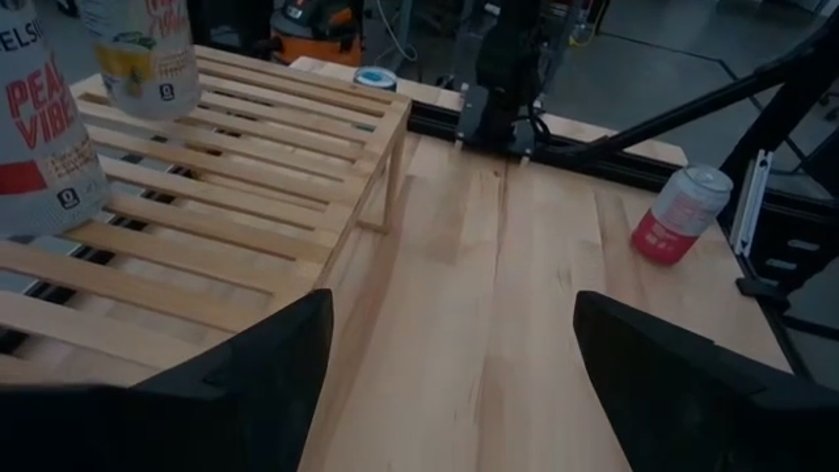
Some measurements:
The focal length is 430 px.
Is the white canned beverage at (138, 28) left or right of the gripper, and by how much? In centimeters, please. 17.4 to the left
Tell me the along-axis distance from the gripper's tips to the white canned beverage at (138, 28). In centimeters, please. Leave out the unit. 17.2
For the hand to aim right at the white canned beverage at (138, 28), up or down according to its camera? up
